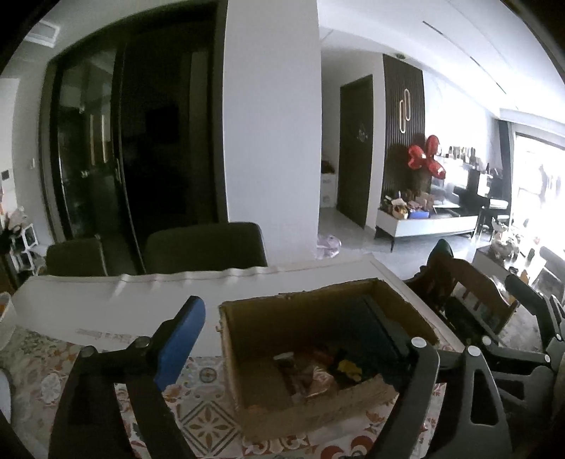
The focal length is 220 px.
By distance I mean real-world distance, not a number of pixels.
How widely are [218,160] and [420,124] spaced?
2468 mm

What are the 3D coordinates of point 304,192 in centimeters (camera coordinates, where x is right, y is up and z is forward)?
(16.1, 30.6, 136.8)

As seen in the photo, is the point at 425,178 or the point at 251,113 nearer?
the point at 251,113

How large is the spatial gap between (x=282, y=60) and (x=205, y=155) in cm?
77.8

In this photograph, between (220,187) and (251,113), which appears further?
(220,187)

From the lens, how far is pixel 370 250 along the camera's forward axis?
226.0 centimetres

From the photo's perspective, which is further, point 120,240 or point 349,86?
point 349,86

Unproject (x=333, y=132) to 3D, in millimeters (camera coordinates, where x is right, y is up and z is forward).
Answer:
(919, 1819, 3299)

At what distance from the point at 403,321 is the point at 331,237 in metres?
1.73

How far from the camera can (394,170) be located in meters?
2.23

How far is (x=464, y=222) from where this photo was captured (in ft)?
7.66

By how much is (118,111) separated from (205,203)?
95.7 cm

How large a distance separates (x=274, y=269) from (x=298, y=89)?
3.616 feet

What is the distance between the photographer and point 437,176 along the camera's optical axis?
195.4 cm

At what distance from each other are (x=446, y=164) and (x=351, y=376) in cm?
322.4

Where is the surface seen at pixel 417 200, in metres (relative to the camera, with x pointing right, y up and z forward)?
(1.680, 0.482, 2.237)

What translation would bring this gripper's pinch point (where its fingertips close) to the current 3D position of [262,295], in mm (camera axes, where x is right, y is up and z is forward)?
(-41, -97, 373)

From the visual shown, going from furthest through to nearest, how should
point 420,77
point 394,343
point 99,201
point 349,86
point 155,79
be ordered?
point 349,86
point 420,77
point 99,201
point 155,79
point 394,343

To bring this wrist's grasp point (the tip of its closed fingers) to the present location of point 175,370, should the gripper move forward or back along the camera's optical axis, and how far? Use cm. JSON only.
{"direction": "back", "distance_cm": 5.6}

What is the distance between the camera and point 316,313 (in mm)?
294

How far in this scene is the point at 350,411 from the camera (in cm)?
19.3

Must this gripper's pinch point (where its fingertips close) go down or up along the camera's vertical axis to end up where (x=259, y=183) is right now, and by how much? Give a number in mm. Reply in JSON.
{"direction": "up", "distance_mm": 374}

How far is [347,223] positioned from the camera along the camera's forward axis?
9.931 ft

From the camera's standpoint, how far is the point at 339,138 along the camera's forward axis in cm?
318.3

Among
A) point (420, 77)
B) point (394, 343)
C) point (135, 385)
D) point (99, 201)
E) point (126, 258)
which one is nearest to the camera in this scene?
point (135, 385)

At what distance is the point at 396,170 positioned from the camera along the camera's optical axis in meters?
2.23

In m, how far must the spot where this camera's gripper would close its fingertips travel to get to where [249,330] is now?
0.18
